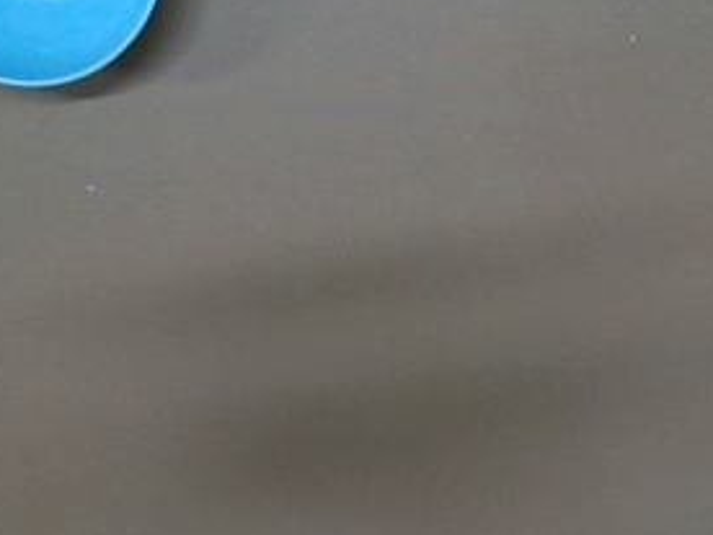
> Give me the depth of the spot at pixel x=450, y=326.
0.573 m.
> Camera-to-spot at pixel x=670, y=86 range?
0.540 m.
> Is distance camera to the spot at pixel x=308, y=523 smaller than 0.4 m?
No.
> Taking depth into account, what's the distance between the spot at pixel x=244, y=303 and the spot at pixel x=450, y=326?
0.118 m.
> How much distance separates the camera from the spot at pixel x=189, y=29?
0.538 m.
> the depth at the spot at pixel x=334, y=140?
0.550 m.
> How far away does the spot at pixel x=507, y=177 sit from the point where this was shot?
0.553 m.
